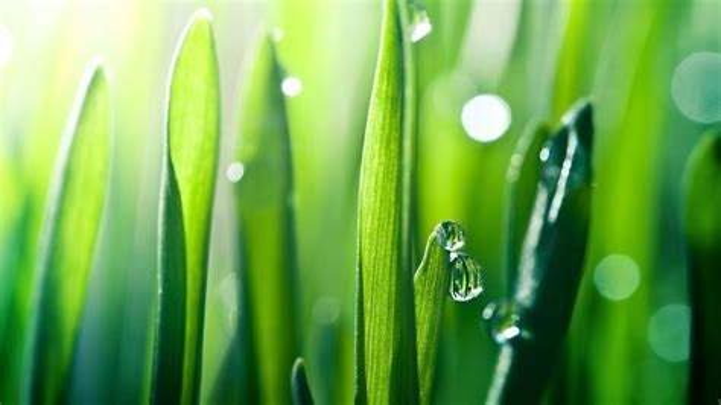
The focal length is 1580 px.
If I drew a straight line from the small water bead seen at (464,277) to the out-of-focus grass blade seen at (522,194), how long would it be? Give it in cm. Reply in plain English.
Straight-line distance, the small water bead seen at (464,277) to the out-of-focus grass blade seen at (522,194): 1.3 cm.
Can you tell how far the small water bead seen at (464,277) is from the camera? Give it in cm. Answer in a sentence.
The estimated depth of the small water bead seen at (464,277) from the camera is 9.5 cm.
